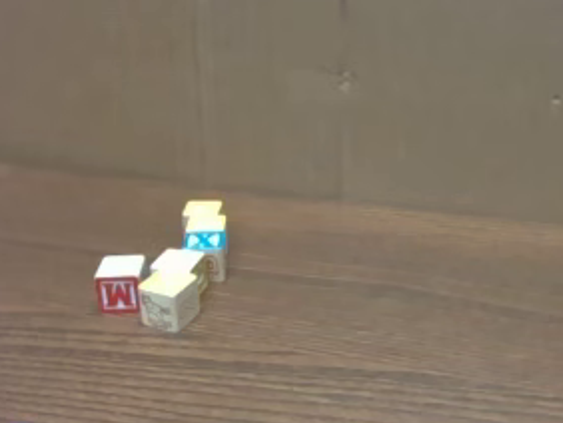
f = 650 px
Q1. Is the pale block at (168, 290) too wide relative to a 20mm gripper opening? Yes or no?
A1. yes

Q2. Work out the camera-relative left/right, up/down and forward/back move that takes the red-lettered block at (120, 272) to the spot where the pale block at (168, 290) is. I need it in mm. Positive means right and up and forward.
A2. +39, -11, -20

